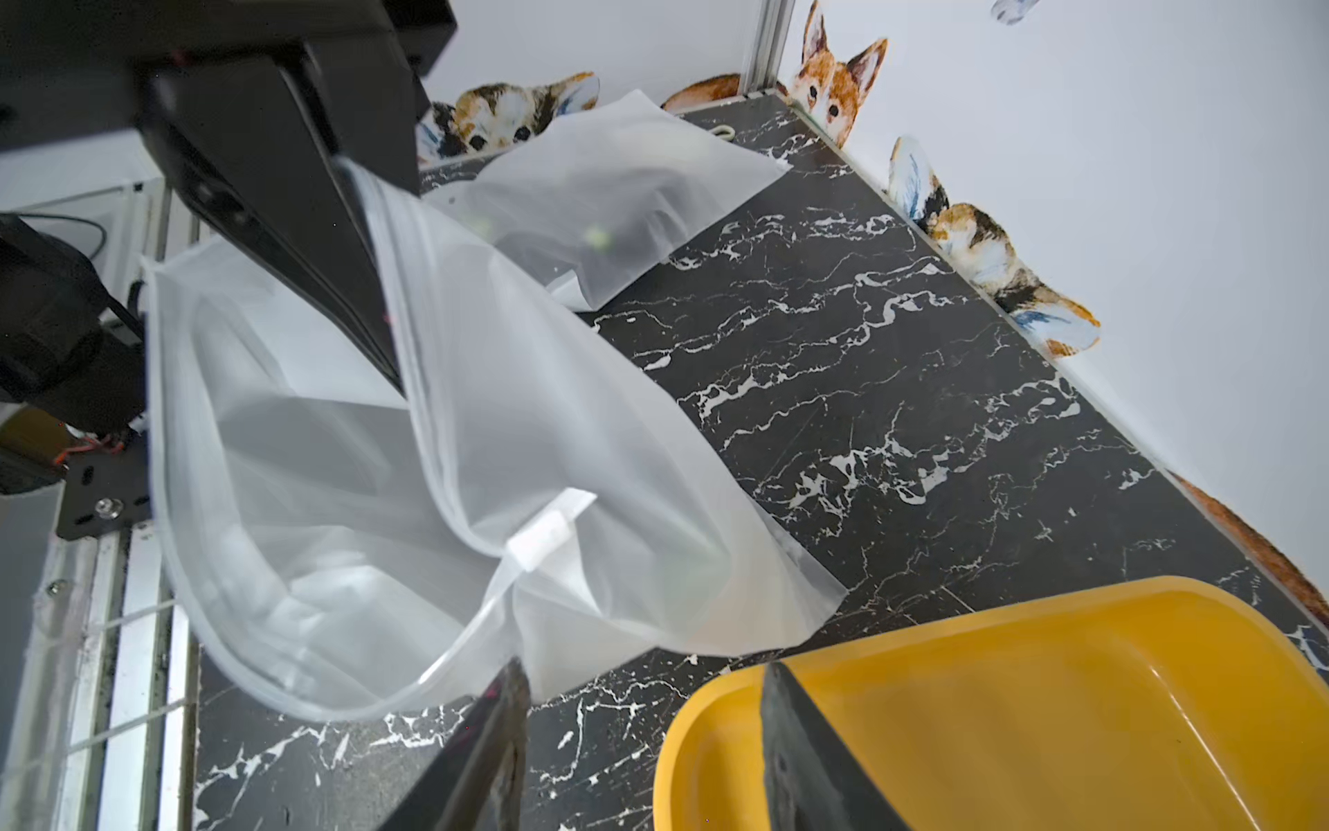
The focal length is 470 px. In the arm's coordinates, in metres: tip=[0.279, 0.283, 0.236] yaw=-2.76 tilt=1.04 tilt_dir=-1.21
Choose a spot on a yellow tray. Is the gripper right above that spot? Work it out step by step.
Yellow tray: pixel (1128, 705)
Spot straight below the gripper: (628, 726)
Offset right in the picture ≈ 0.312 m
Offset up in the picture ≈ 0.015 m
Picture right, in the arm's axes = (cos(yaw), sin(yaw)) = (cos(-2.76), sin(-2.76)) = (-0.928, -0.372)
Picture up, in the arm's axes = (-sin(yaw), cos(yaw)) = (0.372, -0.928)
Move = offset right × picture right + offset up × picture up = 0.312 × (-0.928, -0.372) + 0.015 × (0.372, -0.928) = (-0.284, -0.130) m
New position = tip + move = (0.279, 0.283) + (-0.284, -0.130) = (-0.005, 0.153) m
Distance to move = √((-0.284)² + (-0.130)²) = 0.312 m
Lined up (within 0.02 m)? 0.312 ≥ 0.02, so no
